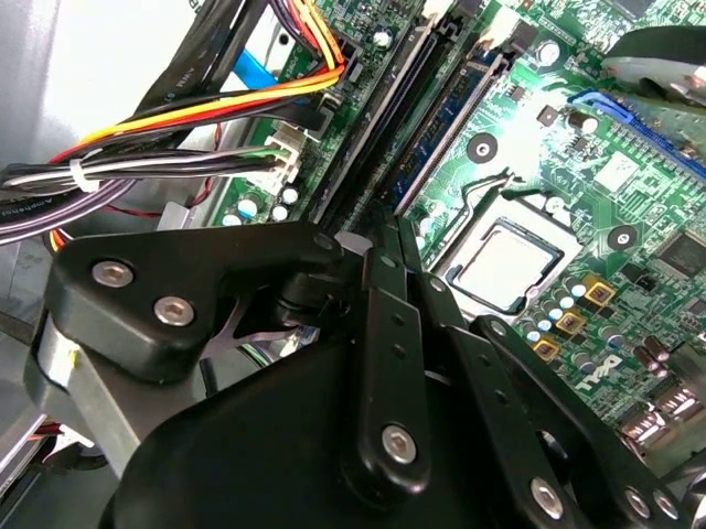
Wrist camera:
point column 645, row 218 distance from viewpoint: 18.1 centimeters
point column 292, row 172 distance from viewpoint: 15.6 centimeters
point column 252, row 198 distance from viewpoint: 17.6 centimeters
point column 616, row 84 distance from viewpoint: 15.3 centimeters
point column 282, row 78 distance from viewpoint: 16.2 centimeters
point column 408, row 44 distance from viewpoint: 14.2 centimeters
